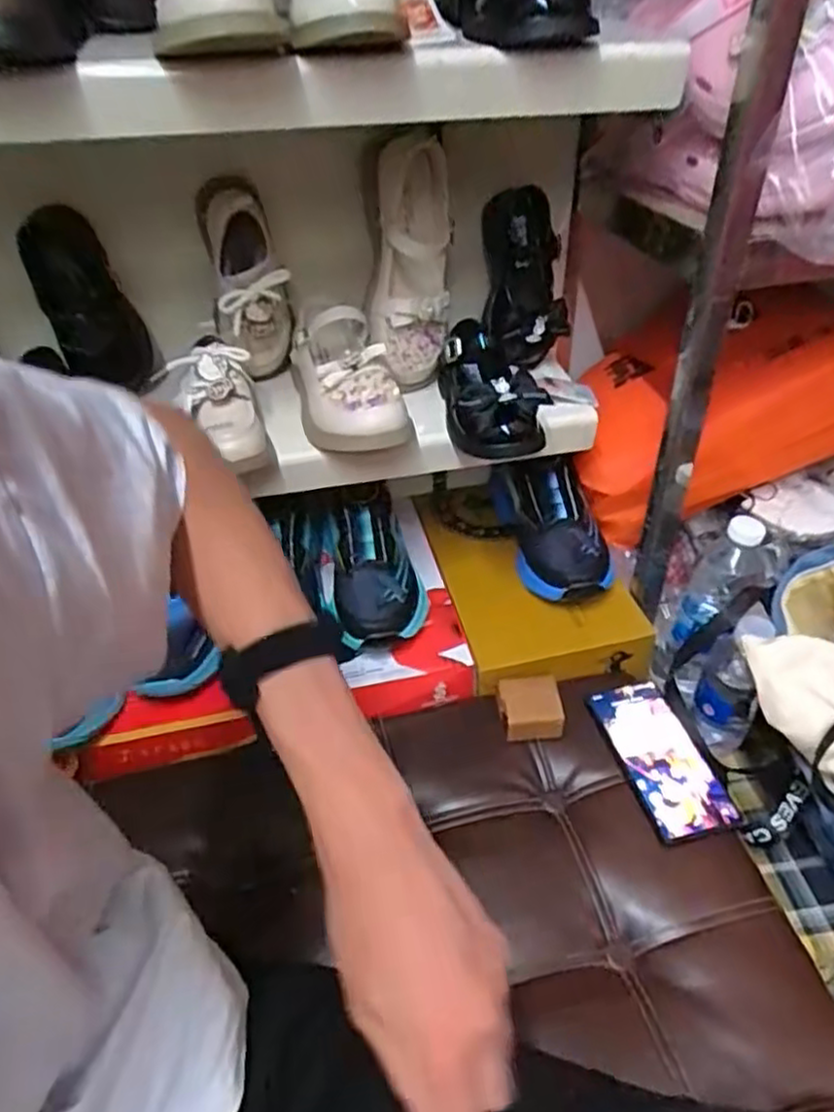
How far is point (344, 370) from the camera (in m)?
0.628
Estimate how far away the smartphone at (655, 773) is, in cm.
65.3
